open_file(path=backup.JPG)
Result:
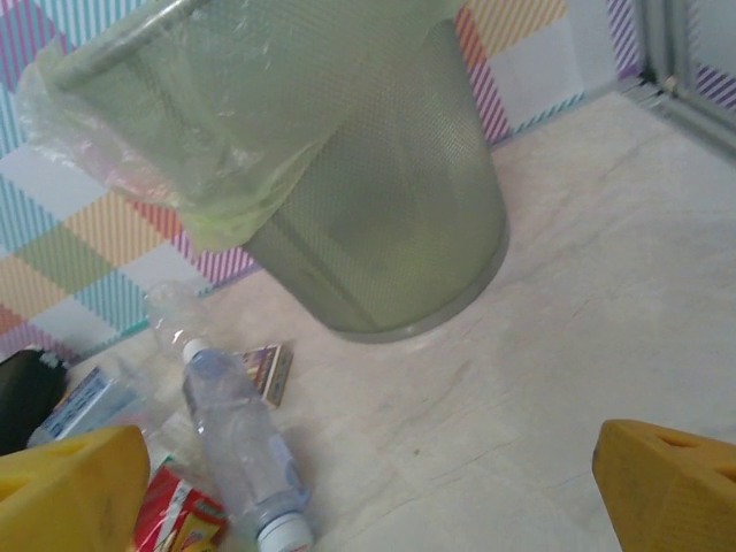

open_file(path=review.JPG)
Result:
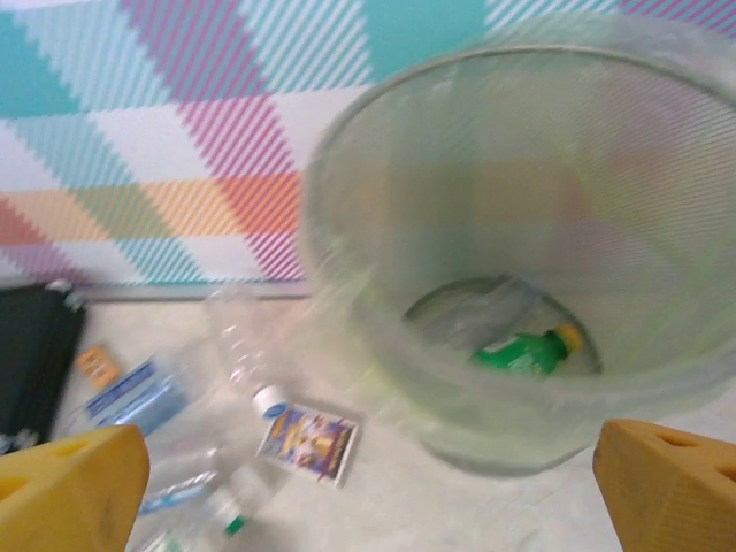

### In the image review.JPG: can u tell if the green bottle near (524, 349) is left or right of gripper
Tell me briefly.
Should be right.

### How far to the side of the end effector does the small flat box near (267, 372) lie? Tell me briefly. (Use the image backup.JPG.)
I'd say 90 millimeters left.

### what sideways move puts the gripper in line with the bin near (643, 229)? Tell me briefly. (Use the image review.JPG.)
221 millimeters right, roughly.

